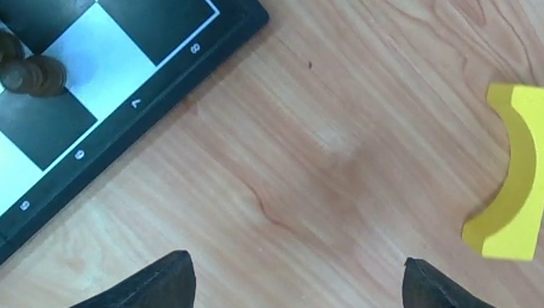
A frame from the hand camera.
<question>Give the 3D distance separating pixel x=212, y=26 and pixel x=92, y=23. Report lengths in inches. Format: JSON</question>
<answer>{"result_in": 1.8}</answer>
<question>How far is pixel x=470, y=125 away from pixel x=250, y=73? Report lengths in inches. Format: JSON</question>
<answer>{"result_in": 4.1}</answer>
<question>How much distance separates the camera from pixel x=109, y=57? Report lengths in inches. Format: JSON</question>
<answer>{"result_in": 8.2}</answer>
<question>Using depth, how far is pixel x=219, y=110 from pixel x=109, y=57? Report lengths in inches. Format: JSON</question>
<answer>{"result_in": 1.9}</answer>
